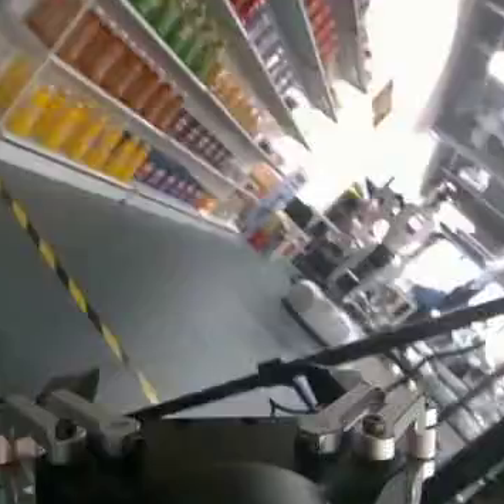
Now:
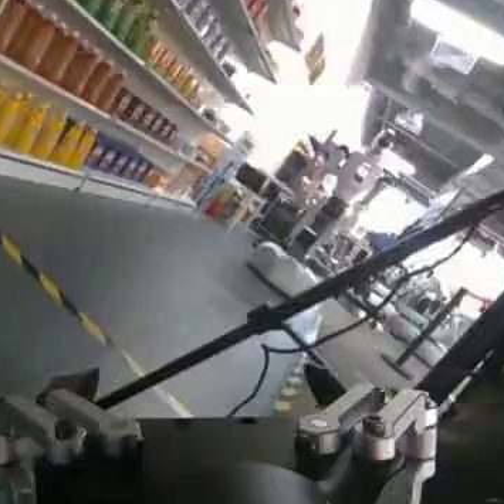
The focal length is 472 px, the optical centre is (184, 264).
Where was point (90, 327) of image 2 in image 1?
[109, 340]
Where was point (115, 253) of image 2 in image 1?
[149, 270]
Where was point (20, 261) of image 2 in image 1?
[54, 266]
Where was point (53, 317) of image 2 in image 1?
[75, 327]
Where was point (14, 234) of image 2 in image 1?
[52, 239]
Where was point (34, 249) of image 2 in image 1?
[69, 256]
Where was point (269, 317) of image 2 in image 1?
[280, 371]
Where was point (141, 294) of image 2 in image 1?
[167, 315]
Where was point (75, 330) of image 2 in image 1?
[96, 342]
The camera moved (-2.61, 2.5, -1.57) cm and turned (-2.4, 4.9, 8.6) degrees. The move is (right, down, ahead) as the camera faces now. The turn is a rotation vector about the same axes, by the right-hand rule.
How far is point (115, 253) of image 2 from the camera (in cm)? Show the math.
In image 1: (149, 270)
Lens distortion: small
Without the rotation = (149, 270) rotated by (2.4, -4.9, -8.6) degrees = (108, 259)
Parallax in x = 108 − 115 = -7 px, too small to triangulate
Depth ≈ 212.4 cm
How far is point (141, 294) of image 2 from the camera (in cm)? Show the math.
In image 1: (167, 315)
Lens distortion: small
Without the rotation = (167, 315) rotated by (2.4, -4.9, -8.6) degrees = (133, 300)
Parallax in x = 133 − 141 = -8 px, too small to triangulate
Depth ≈ 186.8 cm
